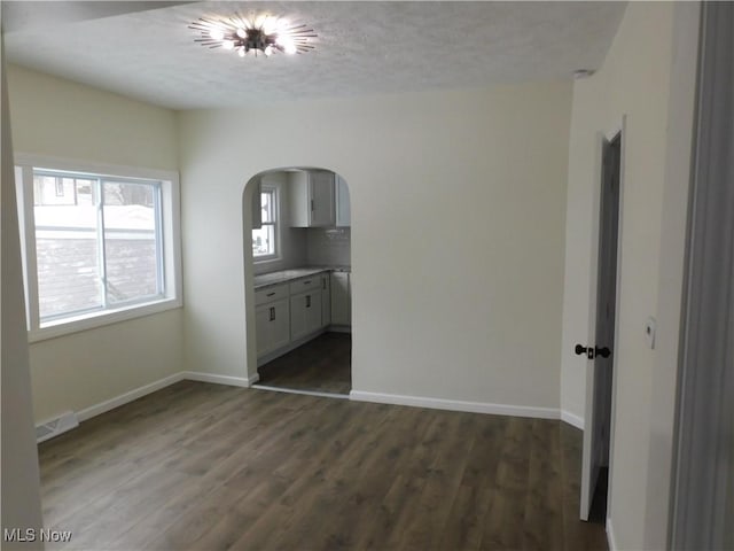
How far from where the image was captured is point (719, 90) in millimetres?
1052

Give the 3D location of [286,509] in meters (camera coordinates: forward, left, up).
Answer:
(2.83, 0.44, -1.27)

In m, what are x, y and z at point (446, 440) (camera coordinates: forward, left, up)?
(3.73, -0.57, -1.18)

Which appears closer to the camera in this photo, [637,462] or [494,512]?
[637,462]

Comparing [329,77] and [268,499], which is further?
[329,77]

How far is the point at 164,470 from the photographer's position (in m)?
3.28

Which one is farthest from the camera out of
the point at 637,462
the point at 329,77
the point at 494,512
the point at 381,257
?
the point at 381,257

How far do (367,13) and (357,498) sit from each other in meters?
2.58

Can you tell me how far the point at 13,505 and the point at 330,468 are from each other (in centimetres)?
190

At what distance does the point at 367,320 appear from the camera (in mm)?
4516

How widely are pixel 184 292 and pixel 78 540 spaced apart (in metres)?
2.83

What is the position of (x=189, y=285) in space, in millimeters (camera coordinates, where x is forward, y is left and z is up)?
(5098, 1734, -95)

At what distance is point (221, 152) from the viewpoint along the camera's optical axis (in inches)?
189

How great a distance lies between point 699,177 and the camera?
1079 mm

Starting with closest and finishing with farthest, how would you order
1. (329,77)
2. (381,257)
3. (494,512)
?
(494,512) < (329,77) < (381,257)

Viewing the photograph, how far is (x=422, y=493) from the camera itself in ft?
9.83

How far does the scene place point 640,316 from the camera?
1961 mm

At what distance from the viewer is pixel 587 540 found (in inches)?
100.0

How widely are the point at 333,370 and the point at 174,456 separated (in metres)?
2.22

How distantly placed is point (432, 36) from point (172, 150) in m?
2.98

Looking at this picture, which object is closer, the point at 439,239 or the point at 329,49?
the point at 329,49

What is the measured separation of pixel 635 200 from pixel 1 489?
247 cm

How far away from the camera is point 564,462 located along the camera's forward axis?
133 inches
